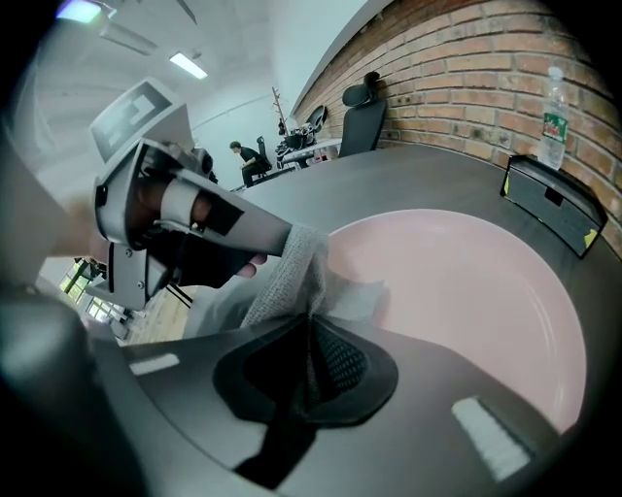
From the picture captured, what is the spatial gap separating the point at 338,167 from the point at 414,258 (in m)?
0.399

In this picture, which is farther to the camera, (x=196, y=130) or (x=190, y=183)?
(x=196, y=130)

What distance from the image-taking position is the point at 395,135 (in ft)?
2.087

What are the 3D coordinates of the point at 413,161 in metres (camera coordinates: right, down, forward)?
(0.301, -0.238, 0.347)

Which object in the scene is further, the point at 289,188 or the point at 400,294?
the point at 289,188

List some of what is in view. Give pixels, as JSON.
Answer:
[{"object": "plate", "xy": [458, 291]}, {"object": "cloth", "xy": [292, 277]}]

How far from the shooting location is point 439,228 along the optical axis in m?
0.120

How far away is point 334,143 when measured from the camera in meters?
1.092

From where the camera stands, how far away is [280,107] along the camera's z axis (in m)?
1.786

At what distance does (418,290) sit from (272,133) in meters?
4.213

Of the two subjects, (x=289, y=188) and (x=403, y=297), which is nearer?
(x=403, y=297)

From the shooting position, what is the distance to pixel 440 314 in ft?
0.273

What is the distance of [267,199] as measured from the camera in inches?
14.44

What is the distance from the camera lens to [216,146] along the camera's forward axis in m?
3.007

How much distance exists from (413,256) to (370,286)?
50 mm

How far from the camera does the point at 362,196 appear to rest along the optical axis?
0.251 metres

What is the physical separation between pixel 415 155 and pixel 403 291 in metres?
0.514

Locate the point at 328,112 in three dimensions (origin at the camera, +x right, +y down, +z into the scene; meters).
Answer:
(0.179, -1.395, 1.254)
